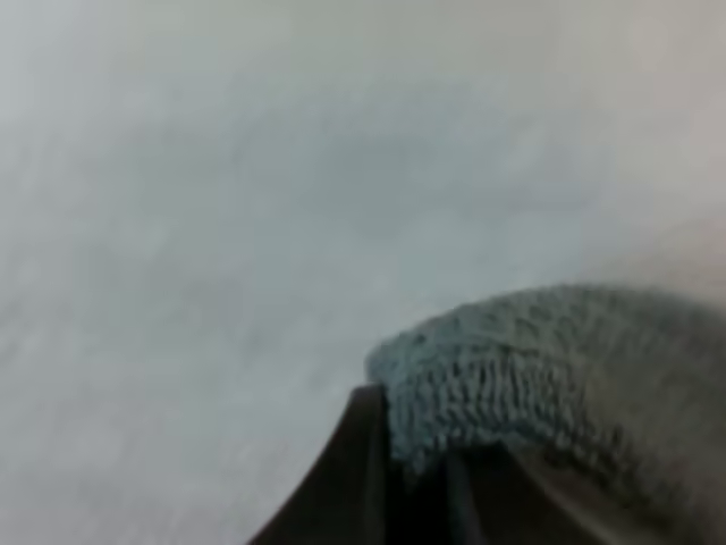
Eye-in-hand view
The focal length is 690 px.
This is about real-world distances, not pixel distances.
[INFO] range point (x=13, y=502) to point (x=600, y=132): 0.44 meters
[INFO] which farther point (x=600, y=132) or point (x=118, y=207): point (x=118, y=207)
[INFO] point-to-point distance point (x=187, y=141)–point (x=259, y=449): 0.23 meters
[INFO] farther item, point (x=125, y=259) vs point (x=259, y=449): point (x=125, y=259)
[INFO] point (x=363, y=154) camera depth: 0.46 meters
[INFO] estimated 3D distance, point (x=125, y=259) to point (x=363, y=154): 0.18 meters
